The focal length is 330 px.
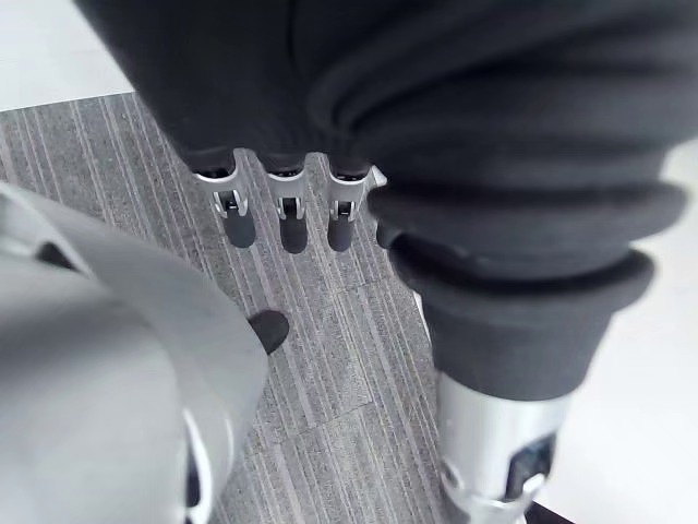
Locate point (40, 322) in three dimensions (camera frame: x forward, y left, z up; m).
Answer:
(0.076, 0.073, -0.012)

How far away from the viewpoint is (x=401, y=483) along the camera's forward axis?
22.00 inches

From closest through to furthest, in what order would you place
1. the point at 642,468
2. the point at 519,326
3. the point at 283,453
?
the point at 519,326 < the point at 642,468 < the point at 283,453

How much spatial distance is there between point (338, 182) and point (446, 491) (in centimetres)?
12.0

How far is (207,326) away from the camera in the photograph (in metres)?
0.121

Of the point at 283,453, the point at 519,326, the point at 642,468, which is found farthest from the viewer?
the point at 283,453

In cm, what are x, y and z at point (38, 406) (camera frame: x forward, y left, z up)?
(6.8, 6.6, -2.8)

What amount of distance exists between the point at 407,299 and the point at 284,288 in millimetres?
204

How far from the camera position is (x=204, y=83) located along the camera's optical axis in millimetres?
69

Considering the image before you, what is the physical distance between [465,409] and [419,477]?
1.968 feet

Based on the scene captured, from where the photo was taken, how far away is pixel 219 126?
3.31 inches

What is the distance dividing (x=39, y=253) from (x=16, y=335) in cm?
3.6

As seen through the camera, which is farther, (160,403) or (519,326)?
(160,403)

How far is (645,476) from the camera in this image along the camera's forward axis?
374 millimetres

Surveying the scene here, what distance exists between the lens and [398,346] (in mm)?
549

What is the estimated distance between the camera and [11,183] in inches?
16.44

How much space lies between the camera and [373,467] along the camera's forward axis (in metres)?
0.549

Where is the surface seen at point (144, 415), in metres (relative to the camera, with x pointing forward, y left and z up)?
(0.082, 0.053, -0.036)

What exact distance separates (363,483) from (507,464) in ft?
1.857

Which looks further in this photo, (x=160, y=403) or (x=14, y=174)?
(x=14, y=174)

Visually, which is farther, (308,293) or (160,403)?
(308,293)

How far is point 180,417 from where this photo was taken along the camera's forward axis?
0.092 meters

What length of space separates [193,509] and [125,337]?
62mm
